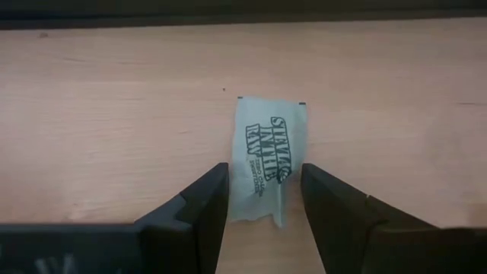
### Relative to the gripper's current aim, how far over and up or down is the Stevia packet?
Right by 0.1 cm and up by 0.9 cm

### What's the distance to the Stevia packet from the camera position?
11.1 cm

